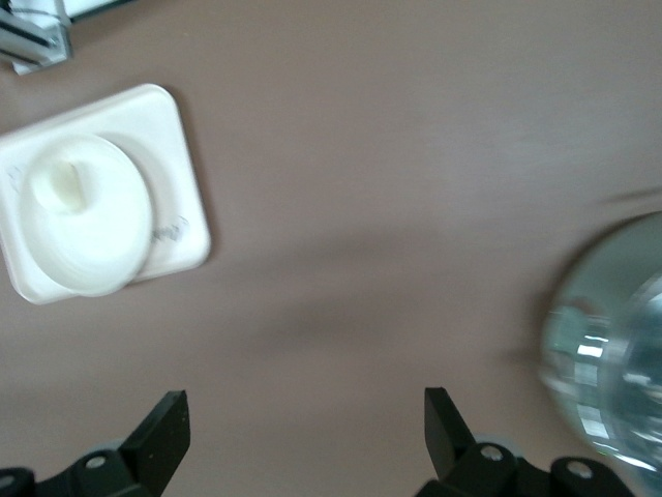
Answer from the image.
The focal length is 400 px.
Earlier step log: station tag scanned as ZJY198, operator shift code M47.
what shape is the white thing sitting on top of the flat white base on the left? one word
Round

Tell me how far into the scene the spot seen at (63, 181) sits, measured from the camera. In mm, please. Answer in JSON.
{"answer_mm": 492}

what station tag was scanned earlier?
The station tag scanned was ZJY198.

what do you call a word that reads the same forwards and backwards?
A palindrome

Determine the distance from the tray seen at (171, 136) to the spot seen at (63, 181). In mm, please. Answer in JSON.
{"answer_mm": 151}

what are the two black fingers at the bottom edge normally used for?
They are used to grip and hold objects.

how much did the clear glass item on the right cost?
Can't tell from the photo

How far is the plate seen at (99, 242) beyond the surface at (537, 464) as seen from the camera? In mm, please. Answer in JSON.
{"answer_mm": 91}

